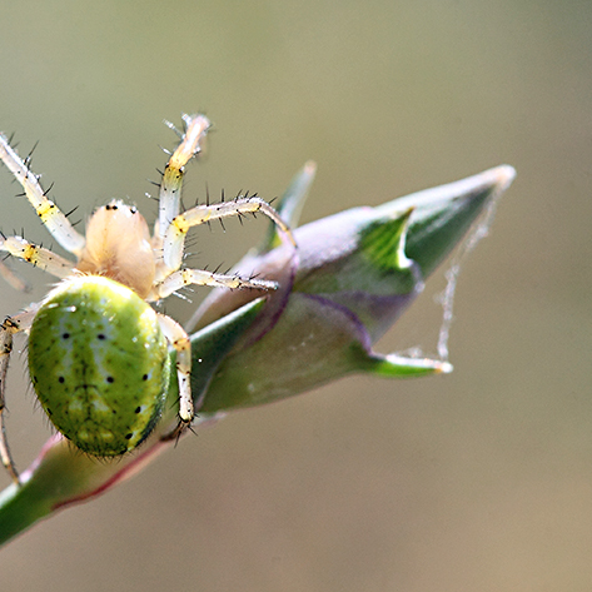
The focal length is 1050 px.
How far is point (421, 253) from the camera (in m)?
0.04
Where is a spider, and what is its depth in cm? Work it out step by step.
Position in the image: (109, 309)
Endpoints: (16, 479), (184, 117)
Apparent size = sqrt((184 - 16)^2 + (479 - 117)^2) = 399 px
True size ≈ 1.2 cm
Distance = focal length * true size / apparent size = 1050 * 1.2 / 399 = 3.2 cm
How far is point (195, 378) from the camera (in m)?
0.03
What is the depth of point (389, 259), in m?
0.03
